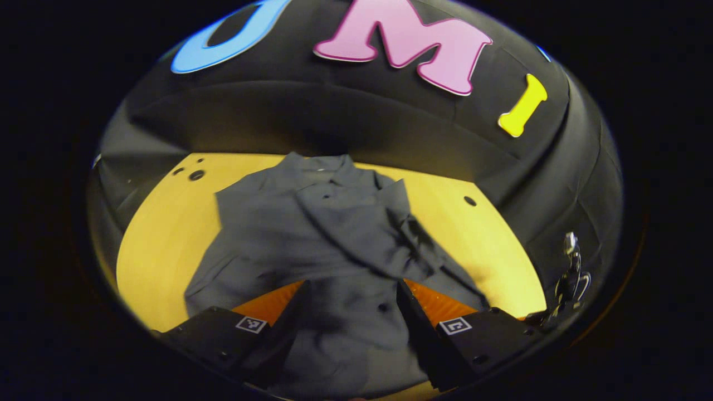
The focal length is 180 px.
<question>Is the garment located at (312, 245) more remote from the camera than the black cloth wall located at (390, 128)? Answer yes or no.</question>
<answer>no</answer>
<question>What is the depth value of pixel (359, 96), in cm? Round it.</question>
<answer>31</answer>
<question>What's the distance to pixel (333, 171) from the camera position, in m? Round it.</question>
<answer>0.45</answer>
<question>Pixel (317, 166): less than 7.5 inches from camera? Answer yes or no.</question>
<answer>no</answer>
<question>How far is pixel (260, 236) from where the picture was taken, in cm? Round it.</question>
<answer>26</answer>
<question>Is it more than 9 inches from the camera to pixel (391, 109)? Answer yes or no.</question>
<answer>yes</answer>
